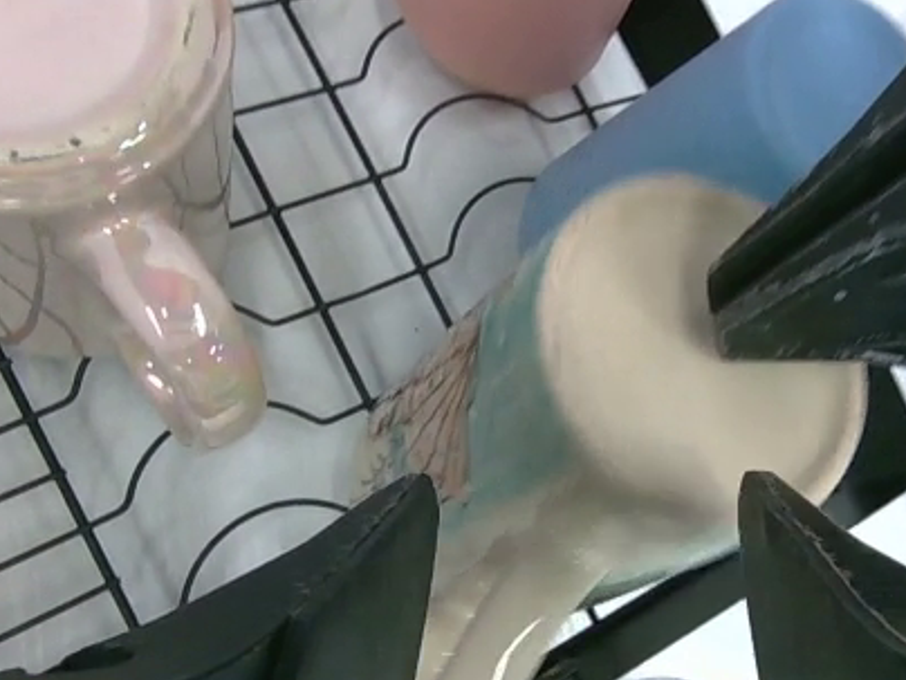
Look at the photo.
Would the tool's pointing direction hit within 2 cm of the blue tumbler at (750, 113)?
(A) No
(B) Yes

(A) No

Tell me how much farther the gripper must advance to line up with the mug at (41, 12).
(A) 7.3 cm
(B) 13.9 cm

(A) 7.3 cm

Project the fingertip-to-blue tumbler at (750, 113) vector onto the approach axis: how long is it?
(A) 9.9 cm
(B) 6.6 cm
(C) 14.6 cm
(D) 4.5 cm

(A) 9.9 cm

What side-to-side motion aligns the claw with the mug at (41, 12)?
(A) left: 10.1 cm
(B) right: 10.1 cm

(A) left: 10.1 cm

